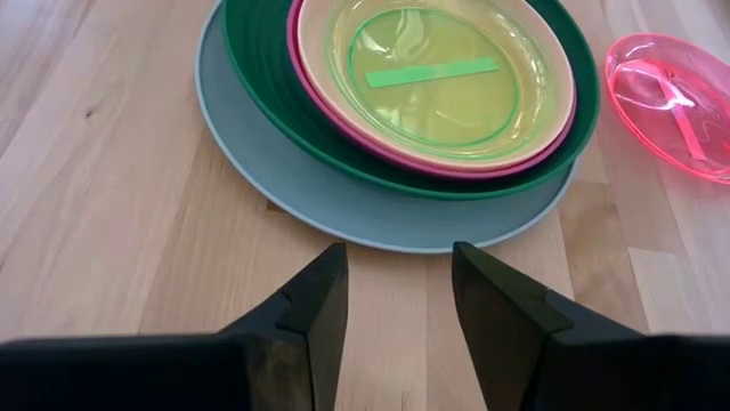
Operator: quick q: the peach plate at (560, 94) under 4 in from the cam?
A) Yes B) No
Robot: B
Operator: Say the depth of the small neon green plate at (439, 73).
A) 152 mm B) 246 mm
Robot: B
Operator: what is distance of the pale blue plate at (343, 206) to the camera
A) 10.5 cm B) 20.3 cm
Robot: B
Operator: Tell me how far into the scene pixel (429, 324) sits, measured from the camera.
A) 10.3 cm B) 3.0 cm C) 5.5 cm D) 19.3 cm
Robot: D
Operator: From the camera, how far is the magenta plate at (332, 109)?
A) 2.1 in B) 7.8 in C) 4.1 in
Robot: B
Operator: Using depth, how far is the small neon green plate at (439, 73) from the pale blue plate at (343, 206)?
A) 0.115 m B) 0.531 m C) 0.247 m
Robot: A
